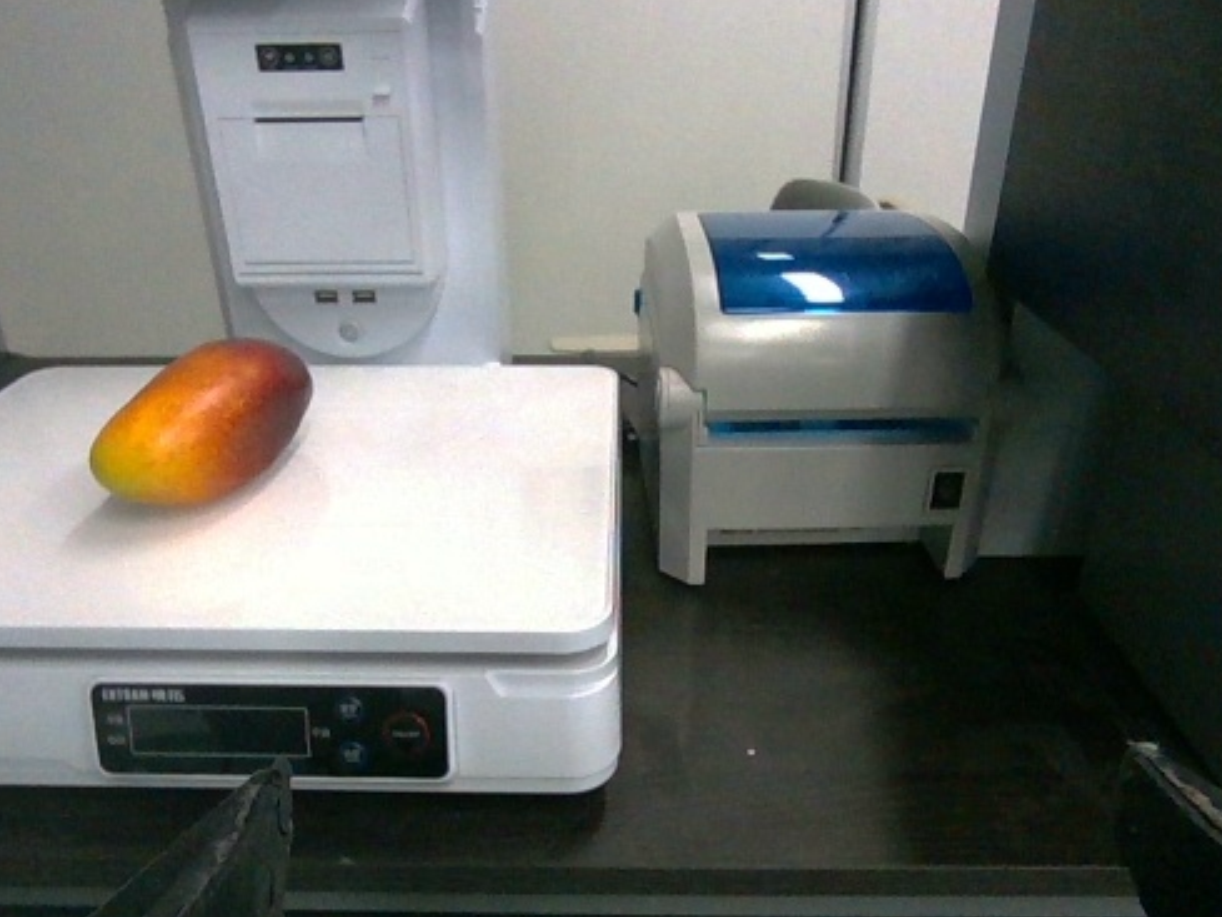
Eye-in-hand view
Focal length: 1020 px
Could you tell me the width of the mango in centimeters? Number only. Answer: 6.0
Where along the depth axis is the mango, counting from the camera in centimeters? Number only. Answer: 41.7
